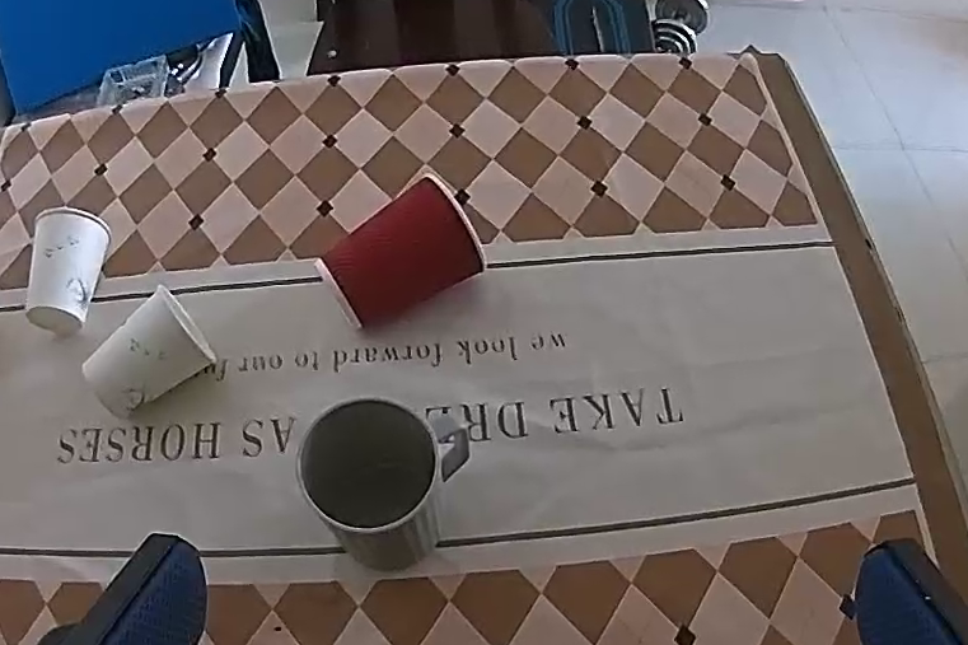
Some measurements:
Query: To shift a digital zoom from framing the large white paper cup at (71, 243) to framing the ribbed grey mug, which horizontal direction must the view pan in the image, left or right?
Result: right
Query: If the robot visits the large white paper cup at (71, 243) first and then the ribbed grey mug, which way does it travel between them, right or left?
Result: right
